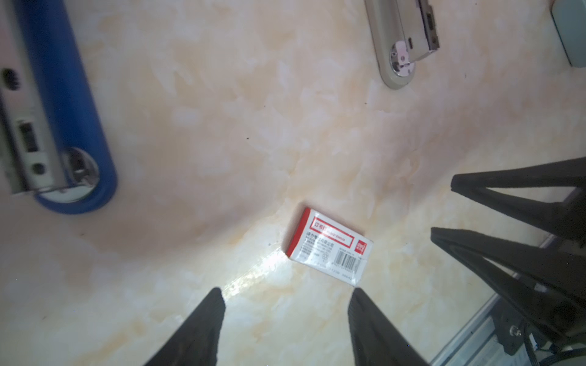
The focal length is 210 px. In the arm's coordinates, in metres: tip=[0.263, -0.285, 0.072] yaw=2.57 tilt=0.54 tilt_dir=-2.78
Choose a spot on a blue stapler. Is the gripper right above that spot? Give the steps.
Blue stapler: at (63, 95)
Going straight down, the gripper lands at: (254, 250)
Gap right in the picture ≈ -0.103 m
Gap up in the picture ≈ 0.094 m
Picture right, in the arm's axes = (cos(yaw), sin(yaw)) = (cos(2.57), sin(2.57)) = (-0.841, 0.541)
Picture up, in the arm's axes = (-sin(yaw), cos(yaw)) = (-0.541, -0.841)
Move = gap right × picture right + gap up × picture up = -0.103 × (-0.841, 0.541) + 0.094 × (-0.541, -0.841) = (0.036, -0.135) m
Goal = tip + move = (0.263, -0.285) + (0.036, -0.135) = (0.299, -0.420) m
Distance to move = √(0.036² + (-0.135)²) = 0.140 m
Lined up (within 0.02 m)? 0.140 ≥ 0.02, so no
